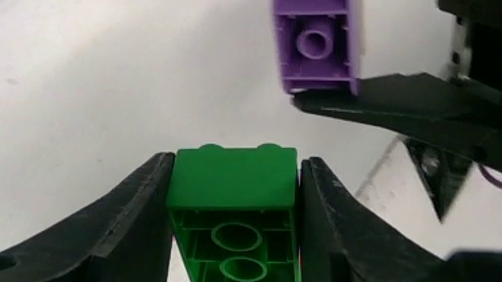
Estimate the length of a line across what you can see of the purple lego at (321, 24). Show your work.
Physical size: about 3.3 cm
Endpoints: (276, 24), (358, 24)
Apparent size = 358 - 276 = 82 px
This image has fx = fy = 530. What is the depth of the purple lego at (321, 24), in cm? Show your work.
Depth = focal length * physical size / apparent size = 530 * 3.3 / 82 = 21.3 cm
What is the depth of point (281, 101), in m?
0.413
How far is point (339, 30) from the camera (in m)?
0.214
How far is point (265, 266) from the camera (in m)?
0.144
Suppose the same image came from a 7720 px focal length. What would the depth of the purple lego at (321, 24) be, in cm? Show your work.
Depth = focal length * physical size / apparent size = 7720 * 3.3 / 82 = 310.7 cm
